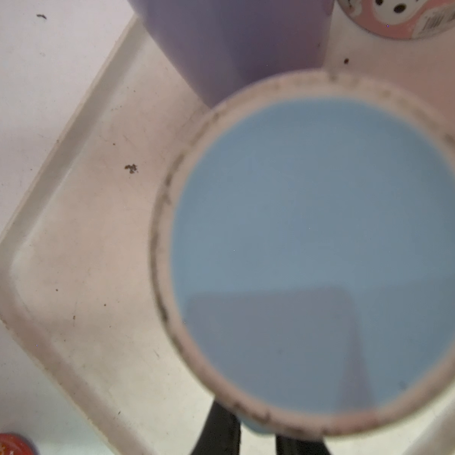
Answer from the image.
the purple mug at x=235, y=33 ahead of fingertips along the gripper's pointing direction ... 0.04 meters
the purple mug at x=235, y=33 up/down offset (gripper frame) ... 0.10 meters up
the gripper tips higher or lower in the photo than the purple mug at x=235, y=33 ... lower
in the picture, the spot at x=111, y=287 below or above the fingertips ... above
